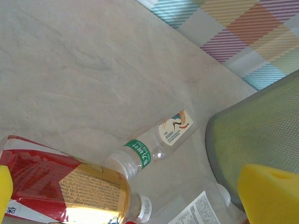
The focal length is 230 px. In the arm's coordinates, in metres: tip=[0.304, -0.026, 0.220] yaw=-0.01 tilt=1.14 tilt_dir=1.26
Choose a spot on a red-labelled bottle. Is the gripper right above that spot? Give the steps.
Red-labelled bottle: at (62, 188)
Spot straight below the gripper: (33, 211)
Gap right in the image ≈ 0.021 m
Gap up in the image ≈ 0.019 m
Image right, in the arm's axes = (cos(yaw), sin(yaw)) = (cos(-0.01), sin(-0.01)) = (1.000, -0.010)
Image up, in the arm's axes = (-sin(yaw), cos(yaw)) = (0.010, 1.000)
Move = gap right * image right + gap up * image up = 0.021 * (1.000, -0.010) + 0.019 * (0.010, 1.000) = (0.021, 0.019) m
Goal = tip + move = (0.304, -0.026) + (0.021, 0.019) = (0.325, -0.007) m
Length of the move = sqrt(0.021^2 + 0.019^2) = 0.028 m
Lined up (within 0.02 m)? 0.028 >= 0.02, so no
